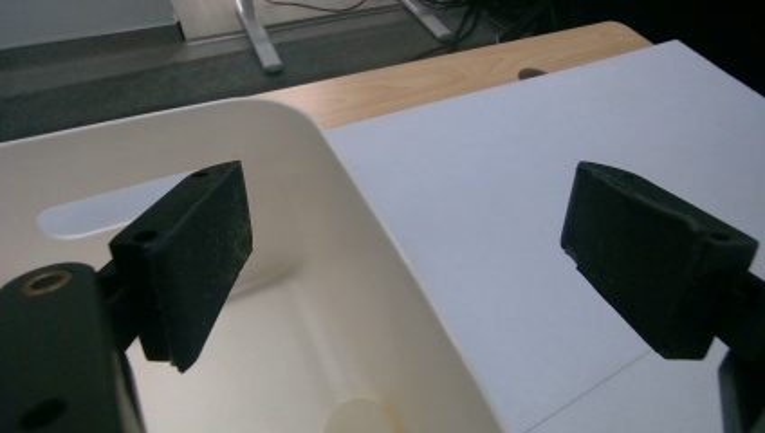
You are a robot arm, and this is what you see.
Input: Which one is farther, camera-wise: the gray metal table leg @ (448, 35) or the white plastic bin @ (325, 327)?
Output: The gray metal table leg
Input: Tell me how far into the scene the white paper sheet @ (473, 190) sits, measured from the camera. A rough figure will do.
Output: About 36 centimetres
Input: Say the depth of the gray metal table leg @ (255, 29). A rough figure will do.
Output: About 159 centimetres
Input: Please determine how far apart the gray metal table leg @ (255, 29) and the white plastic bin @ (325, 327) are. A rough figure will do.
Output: About 164 centimetres
